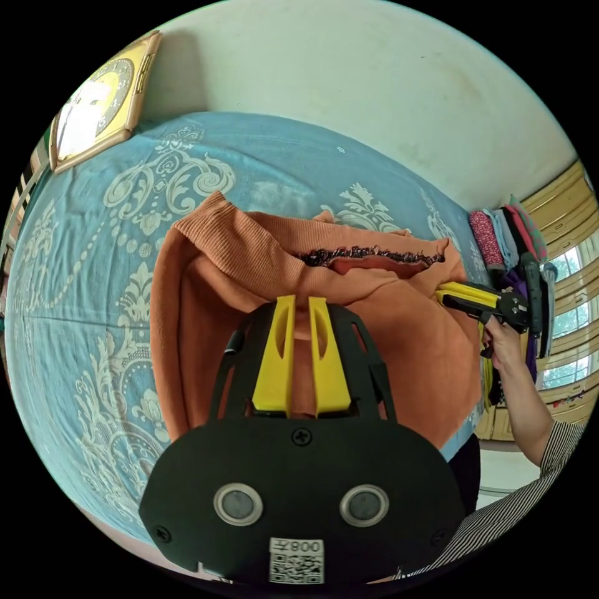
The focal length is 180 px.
How far do you reckon the spot at column 201, row 194 is from the spot at column 335, row 180, in cm?
Answer: about 32.2 centimeters
How far do you reckon the spot at column 175, row 176 is from the spot at column 395, row 203, in cm?
Answer: about 60.5 centimeters
How far do you reckon the spot at column 233, row 156 is from the spot at column 415, row 230, in cm?
Answer: about 56.0 centimeters
So how far away from us is the spot at column 277, row 158 in this picture, in cm?
Answer: about 33.3 centimeters
How much distance separates the camera from the spot at column 175, row 176, in cm?
Answer: about 24.1 centimeters
How far away from the viewer does the spot at column 395, row 203 sit, in cm?
Answer: about 46.1 centimeters
Measure how much further back the spot at column 233, row 156 is relative to the spot at column 201, row 194. Answer in cm.
Answer: about 3.9 centimeters
